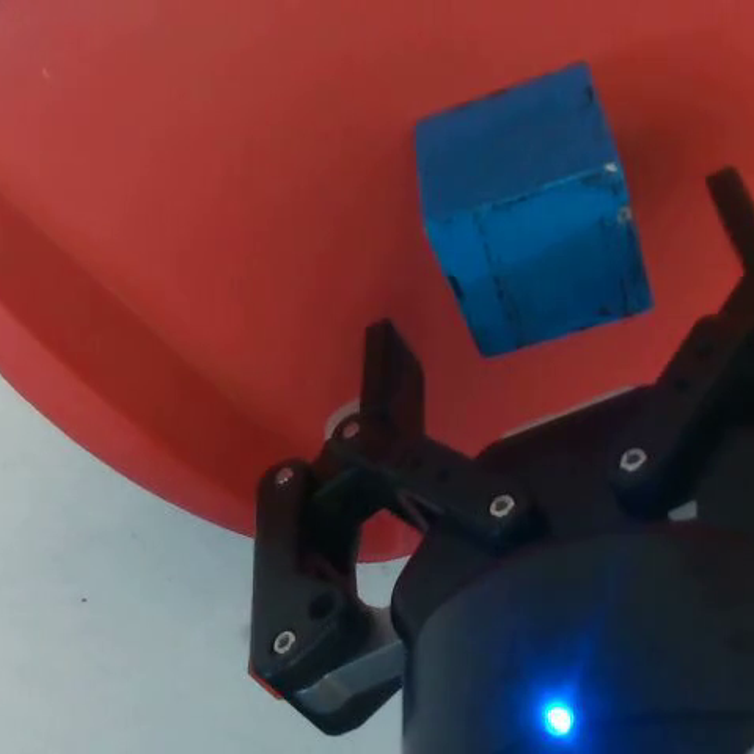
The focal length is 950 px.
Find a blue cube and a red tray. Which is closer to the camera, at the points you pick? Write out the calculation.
Blue cube: at (522, 181), depth ≈ 22.6 cm
Red tray: at (167, 223), depth ≈ 29.0 cm
Compare the depths: 22.6 < 29.0
Closer to the camera: blue cube
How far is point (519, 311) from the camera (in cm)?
24.8
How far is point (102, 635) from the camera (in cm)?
46.6
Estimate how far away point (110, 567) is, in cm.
42.4
